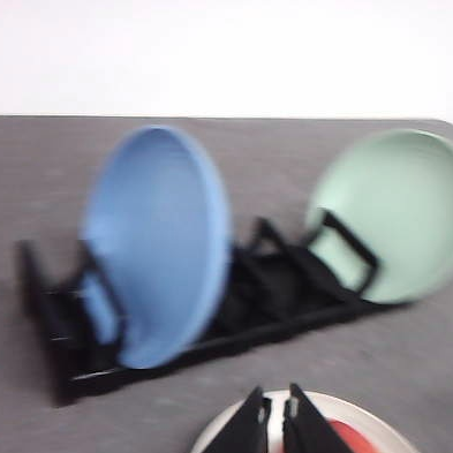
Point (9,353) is 0.0 inches above the table.
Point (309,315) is 0.9 inches above the table.
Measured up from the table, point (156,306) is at 2.1 inches.
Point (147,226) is 3.6 inches above the table.
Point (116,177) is 4.4 inches above the table.
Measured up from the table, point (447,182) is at 5.6 inches.
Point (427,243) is 3.5 inches above the table.
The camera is 15.0 inches above the table.
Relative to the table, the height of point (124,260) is 2.0 inches.
